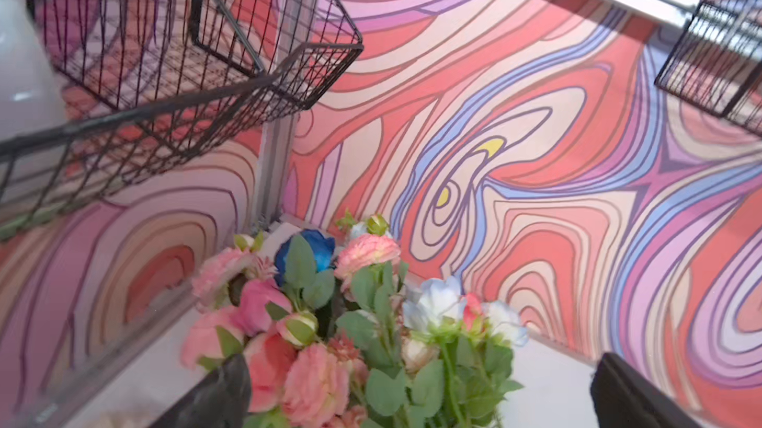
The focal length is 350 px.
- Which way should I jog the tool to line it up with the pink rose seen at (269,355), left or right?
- Left
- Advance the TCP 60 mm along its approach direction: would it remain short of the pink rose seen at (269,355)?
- Yes
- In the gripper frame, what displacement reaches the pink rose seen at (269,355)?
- 125 mm to the left / 167 mm down / 135 mm forward
